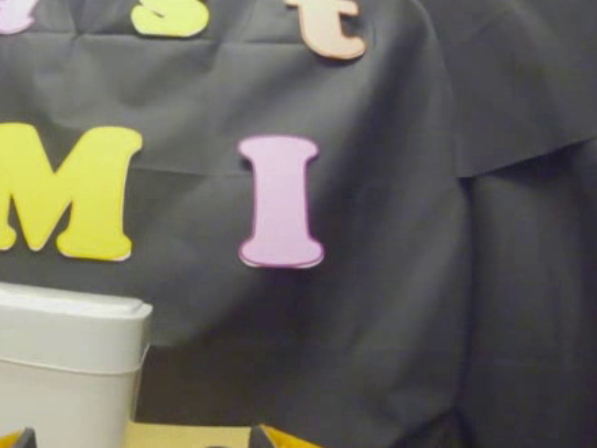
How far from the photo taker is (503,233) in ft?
2.774

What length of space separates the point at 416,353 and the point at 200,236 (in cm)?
53.8

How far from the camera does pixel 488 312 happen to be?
851 mm

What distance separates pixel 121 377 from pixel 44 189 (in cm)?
65.0

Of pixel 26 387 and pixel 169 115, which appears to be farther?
pixel 169 115

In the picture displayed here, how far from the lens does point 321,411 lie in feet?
2.759

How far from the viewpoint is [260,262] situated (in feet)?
2.736

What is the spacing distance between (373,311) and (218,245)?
1.187 ft

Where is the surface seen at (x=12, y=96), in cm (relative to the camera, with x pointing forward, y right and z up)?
(76.4, -59.8, 33.9)

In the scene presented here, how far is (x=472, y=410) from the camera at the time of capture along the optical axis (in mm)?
817

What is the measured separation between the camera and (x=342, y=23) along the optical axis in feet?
3.323

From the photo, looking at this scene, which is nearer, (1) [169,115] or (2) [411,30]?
(1) [169,115]

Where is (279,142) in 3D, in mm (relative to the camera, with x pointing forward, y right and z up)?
(898, -34, 192)

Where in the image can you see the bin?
(21,409)

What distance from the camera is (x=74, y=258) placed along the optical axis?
2.464 ft

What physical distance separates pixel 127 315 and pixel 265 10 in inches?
38.87

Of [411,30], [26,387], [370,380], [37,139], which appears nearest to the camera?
[26,387]

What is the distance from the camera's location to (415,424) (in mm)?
849
